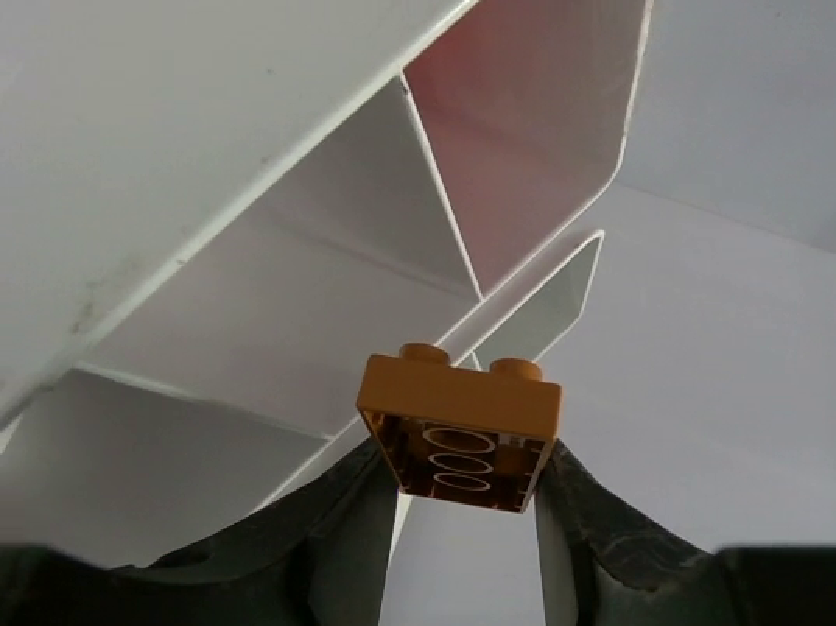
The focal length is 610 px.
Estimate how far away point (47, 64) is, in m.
0.082
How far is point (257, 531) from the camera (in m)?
0.085
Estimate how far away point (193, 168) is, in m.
0.075
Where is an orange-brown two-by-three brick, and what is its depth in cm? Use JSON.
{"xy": [475, 460], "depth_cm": 11.9}
